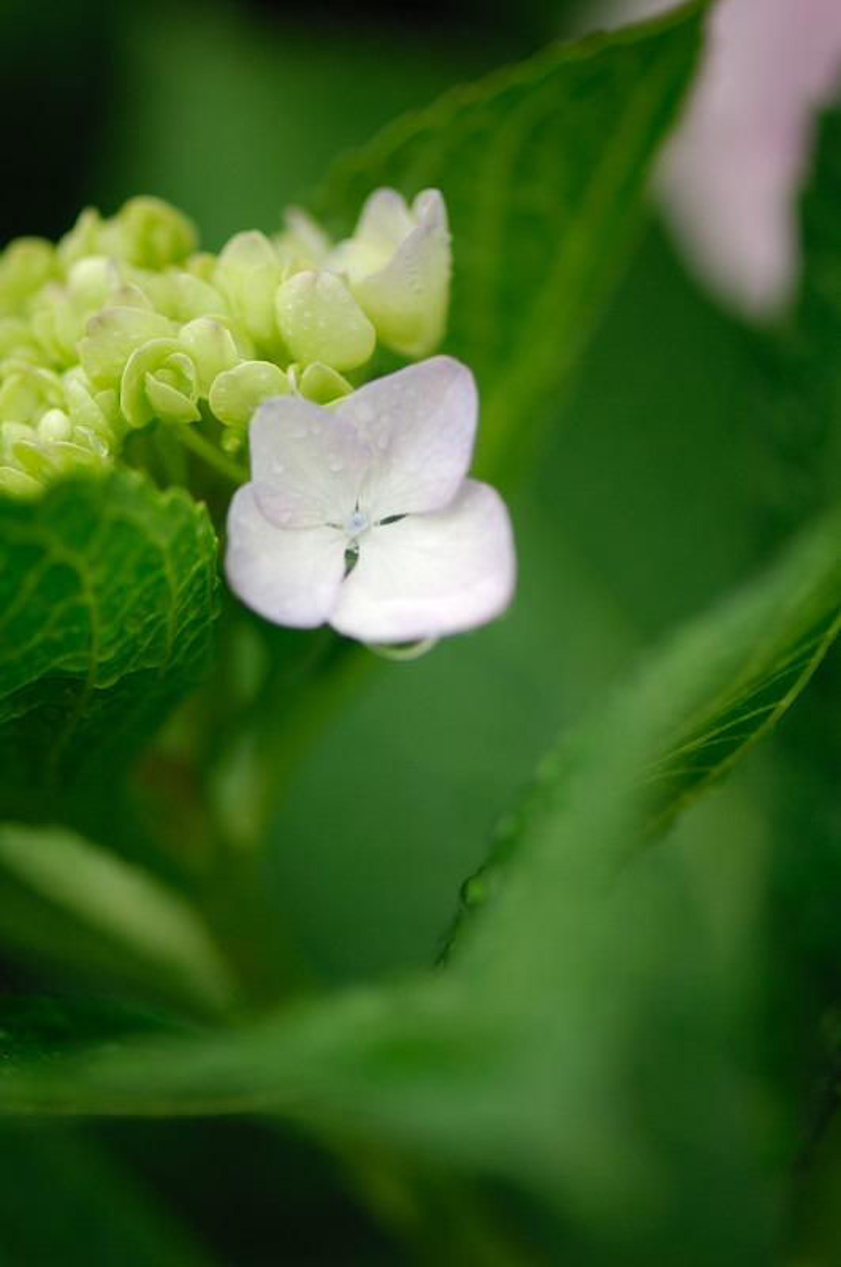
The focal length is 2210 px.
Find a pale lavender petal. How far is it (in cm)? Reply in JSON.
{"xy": [431, 572], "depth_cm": 22.2}
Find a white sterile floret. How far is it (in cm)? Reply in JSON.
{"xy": [371, 512], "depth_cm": 23.1}
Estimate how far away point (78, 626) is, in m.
0.213
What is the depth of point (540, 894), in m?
0.173
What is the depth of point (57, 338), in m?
0.241
